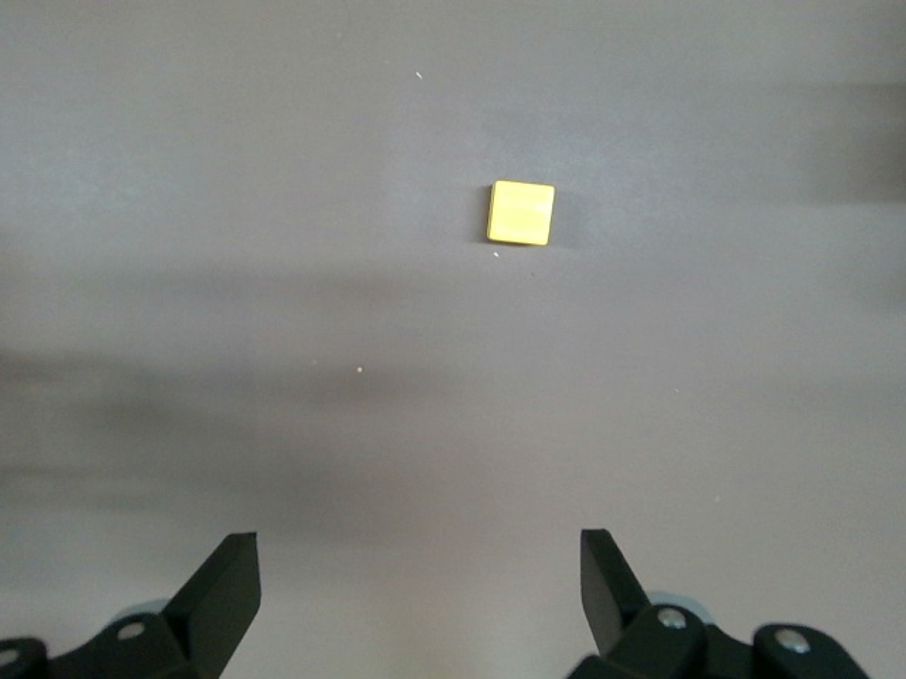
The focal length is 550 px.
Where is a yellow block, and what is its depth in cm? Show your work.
Position in the image: (520, 205)
Edge pixels: (491, 209), (551, 216)
Size in pixels = √((551 - 491)² + (216 - 209)²) = 60 px
True size ≈ 5.1 cm
Depth = focal length × true size / size in pixels = 550 × 5.1 / 60 = 46.8 cm
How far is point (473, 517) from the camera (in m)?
0.569
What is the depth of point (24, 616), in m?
0.597
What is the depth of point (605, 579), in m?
0.124
